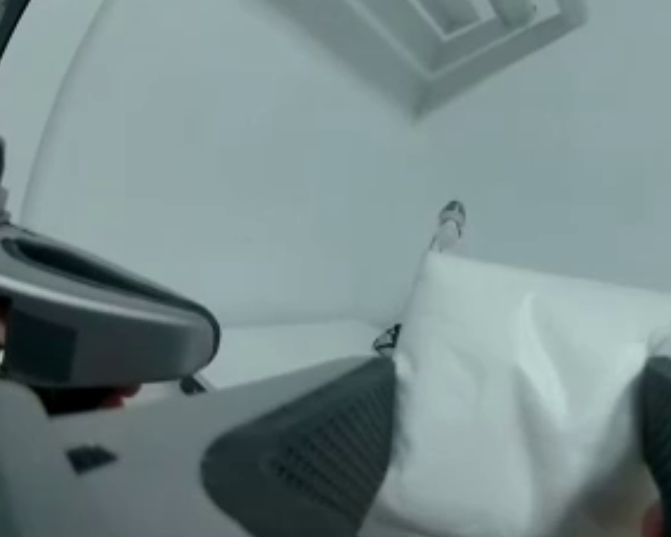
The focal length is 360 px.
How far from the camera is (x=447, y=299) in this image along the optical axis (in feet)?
0.35

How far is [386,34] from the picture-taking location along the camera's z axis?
0.98m

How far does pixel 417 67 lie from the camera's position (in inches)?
43.86

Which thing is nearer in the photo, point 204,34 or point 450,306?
point 450,306

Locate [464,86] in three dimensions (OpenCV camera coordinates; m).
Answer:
(0.396, -0.613, 1.054)

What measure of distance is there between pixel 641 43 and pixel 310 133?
1.01m

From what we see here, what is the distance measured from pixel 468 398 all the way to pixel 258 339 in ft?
2.69

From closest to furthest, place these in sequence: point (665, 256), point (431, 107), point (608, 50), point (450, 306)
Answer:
point (450, 306), point (665, 256), point (608, 50), point (431, 107)

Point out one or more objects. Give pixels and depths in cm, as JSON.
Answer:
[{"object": "tissue", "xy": [525, 396], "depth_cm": 8.6}]

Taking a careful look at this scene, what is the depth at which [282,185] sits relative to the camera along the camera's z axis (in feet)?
3.08

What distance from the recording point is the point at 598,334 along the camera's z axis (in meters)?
0.08

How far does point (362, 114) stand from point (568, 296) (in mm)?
1052

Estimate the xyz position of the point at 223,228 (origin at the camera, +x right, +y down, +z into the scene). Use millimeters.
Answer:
(-254, -83, 869)

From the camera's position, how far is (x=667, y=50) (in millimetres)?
566

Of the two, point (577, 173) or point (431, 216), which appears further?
point (431, 216)

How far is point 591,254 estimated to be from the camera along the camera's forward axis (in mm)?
743

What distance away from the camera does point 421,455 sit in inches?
3.98

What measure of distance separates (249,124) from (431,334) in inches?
32.68
